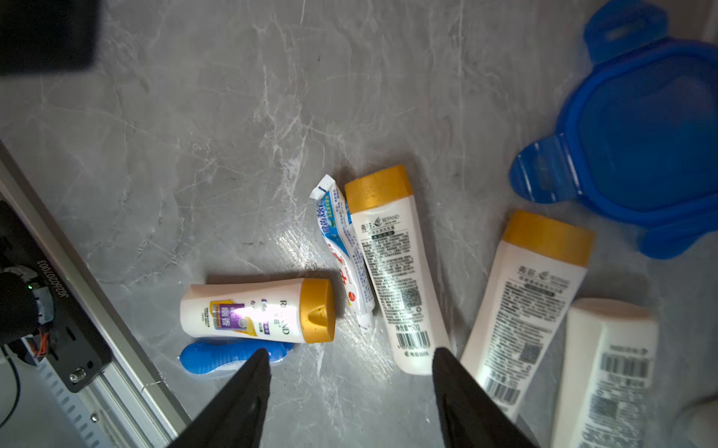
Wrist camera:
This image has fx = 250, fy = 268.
What's the camera's distance to the bottles seen at (392, 271)? I need it in meters. No need to be exact. Digits only.
Answer:
0.15
Which one is closer up, the spot at (545, 22) or the spot at (456, 420)?
Answer:
spot at (456, 420)
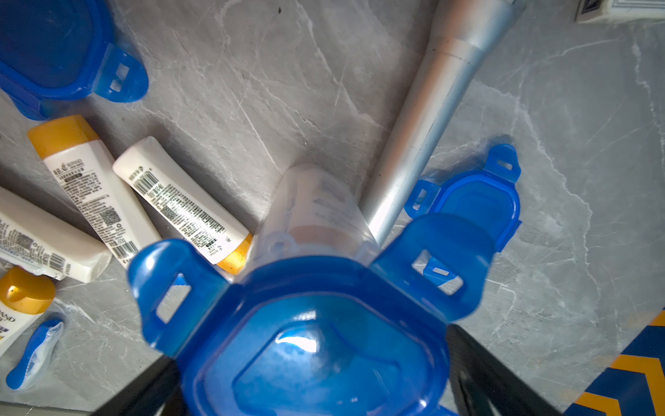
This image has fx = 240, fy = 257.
What's the camera's distance to the spot at (176, 172)? I need it in meters. No need to be exact. Digits only.
Answer:
0.17
Which one is closer up, the spot at (525, 189) or the spot at (190, 105)?
Answer:
spot at (190, 105)
